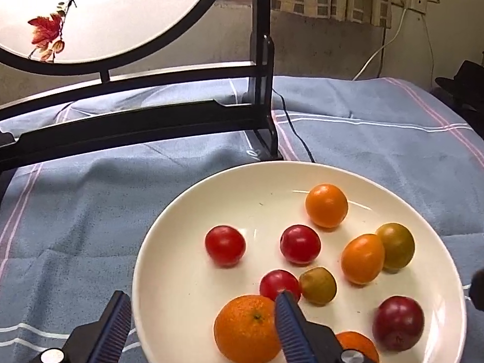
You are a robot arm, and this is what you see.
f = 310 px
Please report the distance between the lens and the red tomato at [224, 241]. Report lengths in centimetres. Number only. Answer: 22.4
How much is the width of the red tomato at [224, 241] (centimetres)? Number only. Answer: 3.1
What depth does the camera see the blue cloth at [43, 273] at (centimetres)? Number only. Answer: 23.6
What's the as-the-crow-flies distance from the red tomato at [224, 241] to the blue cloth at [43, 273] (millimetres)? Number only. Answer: 155
